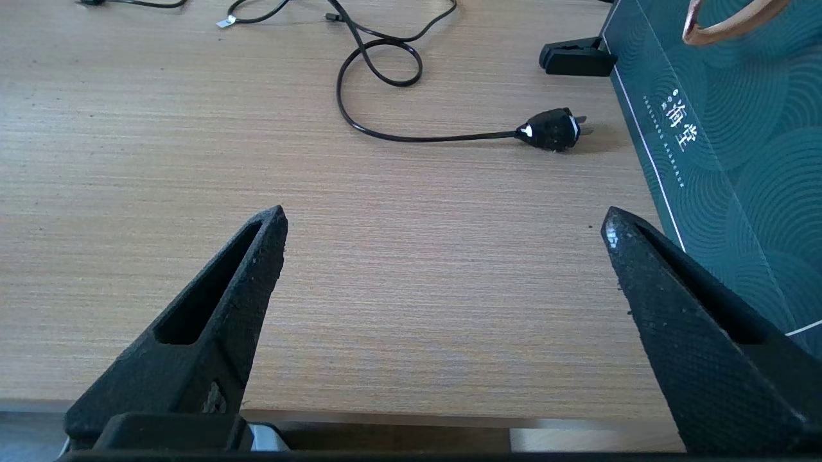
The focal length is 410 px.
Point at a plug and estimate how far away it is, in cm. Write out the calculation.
Position in the image: (549, 132)
Edges: (543, 112), (561, 150)
Size in the image = sqrt((561 - 543)**2 + (150 - 112)**2) = 42 px
True size ~ 3.6 cm
Distance from the camera = focal length * true size / size in the image = 410 * 3.6 / 42 = 35.1 cm
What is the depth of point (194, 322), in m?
0.08
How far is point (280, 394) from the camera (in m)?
0.25
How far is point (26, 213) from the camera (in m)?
0.30
